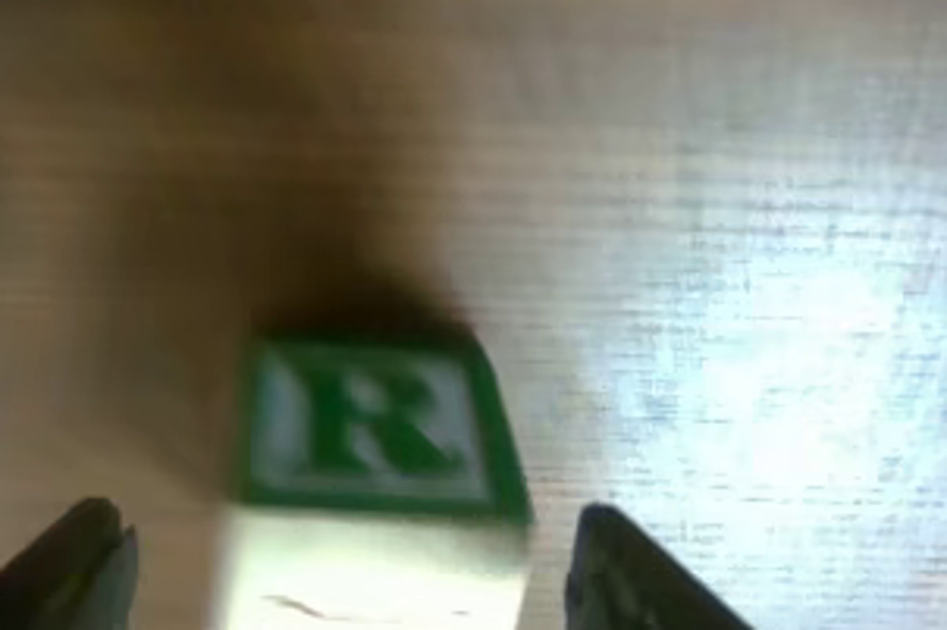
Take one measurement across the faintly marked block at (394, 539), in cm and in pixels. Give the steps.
True span: about 2.8 cm
Opposite edges: (227, 526), (524, 550)
Span in pixels = sqrt((524 - 227)^2 + (550 - 526)^2) = 298 px
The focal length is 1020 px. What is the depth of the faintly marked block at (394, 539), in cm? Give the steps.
Depth = focal length * true span / span in pixels = 1020 * 2.8 / 298 = 9.6 cm
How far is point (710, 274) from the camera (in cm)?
11.8
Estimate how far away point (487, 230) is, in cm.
11.4
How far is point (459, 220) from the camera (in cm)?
11.4
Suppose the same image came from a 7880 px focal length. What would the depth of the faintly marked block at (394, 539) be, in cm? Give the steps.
Depth = focal length * true span / span in pixels = 7880 * 2.8 / 298 = 74.0 cm
